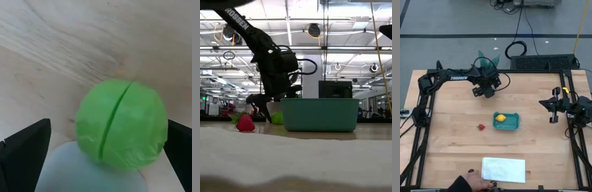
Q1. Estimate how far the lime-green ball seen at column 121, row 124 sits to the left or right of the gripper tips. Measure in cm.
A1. Right: 0.5cm.

